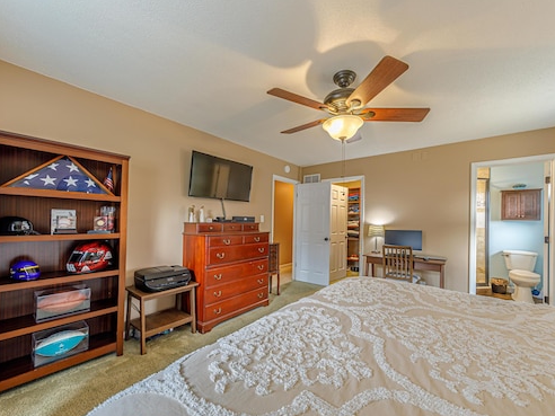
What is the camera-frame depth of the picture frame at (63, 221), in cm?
206.2
